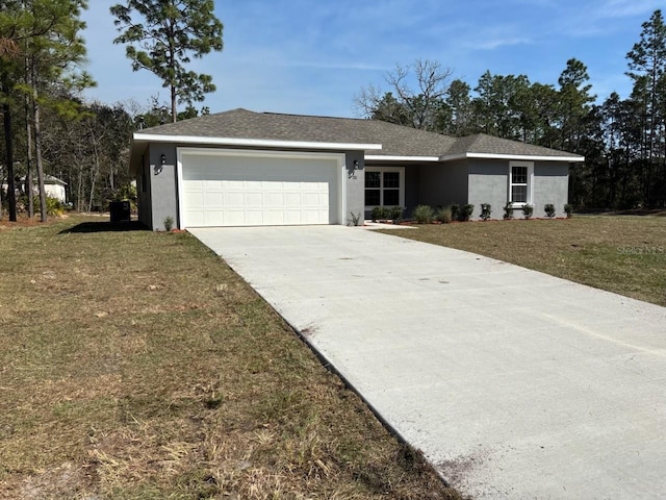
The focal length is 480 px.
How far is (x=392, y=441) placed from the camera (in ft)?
8.93

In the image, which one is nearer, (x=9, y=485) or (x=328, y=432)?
(x=9, y=485)

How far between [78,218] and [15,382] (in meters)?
24.8

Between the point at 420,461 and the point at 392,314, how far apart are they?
280 centimetres

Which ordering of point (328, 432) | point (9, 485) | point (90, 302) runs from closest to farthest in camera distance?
point (9, 485) < point (328, 432) < point (90, 302)

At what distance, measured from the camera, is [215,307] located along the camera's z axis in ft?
17.9

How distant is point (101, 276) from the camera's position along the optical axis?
23.8ft

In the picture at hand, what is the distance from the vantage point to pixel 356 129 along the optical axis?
18125mm

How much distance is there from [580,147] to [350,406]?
43.7m

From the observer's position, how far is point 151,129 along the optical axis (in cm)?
1366

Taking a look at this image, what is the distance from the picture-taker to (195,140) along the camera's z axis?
44.8 ft

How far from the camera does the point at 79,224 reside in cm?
1936

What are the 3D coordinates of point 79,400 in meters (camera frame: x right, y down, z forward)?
(-1.66, 0.98, 3.16)

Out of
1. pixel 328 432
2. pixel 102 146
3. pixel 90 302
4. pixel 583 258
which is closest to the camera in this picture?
pixel 328 432

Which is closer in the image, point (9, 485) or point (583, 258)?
point (9, 485)

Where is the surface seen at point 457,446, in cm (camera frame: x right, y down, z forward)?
(68, 108, 266)

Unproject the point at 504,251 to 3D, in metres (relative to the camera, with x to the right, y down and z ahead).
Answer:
(3.47, 0.03, 9.80)

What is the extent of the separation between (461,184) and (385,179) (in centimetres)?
318

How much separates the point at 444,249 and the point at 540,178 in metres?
11.4

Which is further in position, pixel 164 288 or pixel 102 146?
pixel 102 146

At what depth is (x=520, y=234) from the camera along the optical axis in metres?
12.8

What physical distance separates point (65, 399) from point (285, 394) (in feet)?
4.72

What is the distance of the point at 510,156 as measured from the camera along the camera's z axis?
59.9ft
